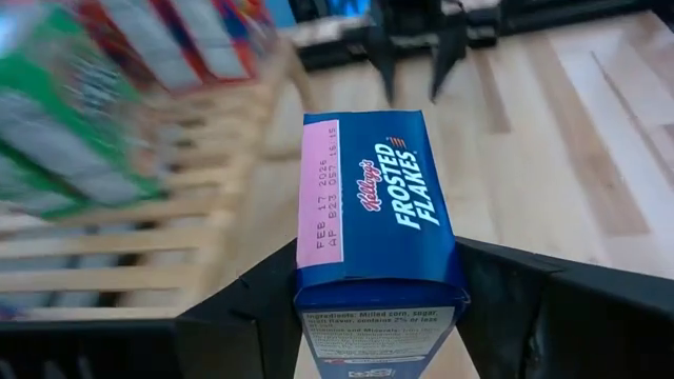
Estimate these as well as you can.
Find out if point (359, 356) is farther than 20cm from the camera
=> No.
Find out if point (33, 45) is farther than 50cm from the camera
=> No.
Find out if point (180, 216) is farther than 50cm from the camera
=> No.
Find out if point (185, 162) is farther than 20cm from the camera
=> Yes.
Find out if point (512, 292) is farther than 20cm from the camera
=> No.
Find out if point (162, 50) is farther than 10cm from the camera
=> Yes.
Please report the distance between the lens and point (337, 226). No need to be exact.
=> Approximately 9cm.
